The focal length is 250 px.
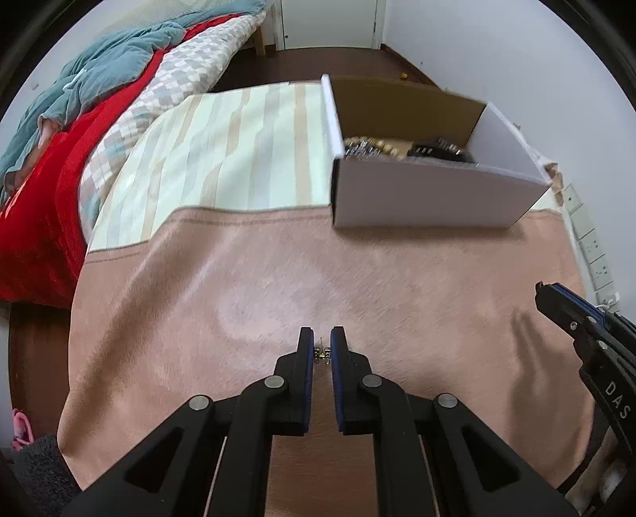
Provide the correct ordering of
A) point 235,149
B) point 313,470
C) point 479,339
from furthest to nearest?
point 235,149 > point 479,339 > point 313,470

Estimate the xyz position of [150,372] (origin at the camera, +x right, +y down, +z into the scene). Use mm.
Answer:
(-123, 74, 134)

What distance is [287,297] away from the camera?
16.0cm

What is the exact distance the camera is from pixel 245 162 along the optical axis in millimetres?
195

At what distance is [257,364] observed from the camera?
14.2 centimetres

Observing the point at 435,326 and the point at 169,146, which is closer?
the point at 435,326

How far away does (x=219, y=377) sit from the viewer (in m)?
0.137

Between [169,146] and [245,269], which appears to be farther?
[169,146]

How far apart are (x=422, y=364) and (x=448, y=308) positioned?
1.77 inches

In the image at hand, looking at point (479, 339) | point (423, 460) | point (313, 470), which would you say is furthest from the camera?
point (479, 339)

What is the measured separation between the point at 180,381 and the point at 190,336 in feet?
0.109

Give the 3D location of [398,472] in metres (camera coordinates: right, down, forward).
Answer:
(0.018, 0.047, 0.040)

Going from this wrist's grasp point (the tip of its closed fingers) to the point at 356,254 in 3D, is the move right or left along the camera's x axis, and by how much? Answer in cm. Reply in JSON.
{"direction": "right", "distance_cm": 2.7}

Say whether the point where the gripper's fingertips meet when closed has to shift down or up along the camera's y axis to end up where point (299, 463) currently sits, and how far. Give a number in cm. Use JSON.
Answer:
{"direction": "down", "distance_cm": 8.6}

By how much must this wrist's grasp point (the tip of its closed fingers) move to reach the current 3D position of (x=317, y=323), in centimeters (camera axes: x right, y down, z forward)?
(-0.1, -0.1, 2.3)

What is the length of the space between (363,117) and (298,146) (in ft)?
0.231

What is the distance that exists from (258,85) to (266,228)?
1.462 metres

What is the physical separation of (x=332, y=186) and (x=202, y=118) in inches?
9.70

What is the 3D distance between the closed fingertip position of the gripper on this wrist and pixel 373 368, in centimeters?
4.5

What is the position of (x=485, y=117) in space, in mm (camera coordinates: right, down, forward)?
(176, -162, 176)

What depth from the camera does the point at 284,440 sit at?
123 mm

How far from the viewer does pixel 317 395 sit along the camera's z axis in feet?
0.444

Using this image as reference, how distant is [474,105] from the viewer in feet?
0.566

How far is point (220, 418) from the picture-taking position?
0.062m

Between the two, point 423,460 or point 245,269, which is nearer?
point 423,460

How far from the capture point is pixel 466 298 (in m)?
0.159

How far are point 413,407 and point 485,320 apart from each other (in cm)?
12.8
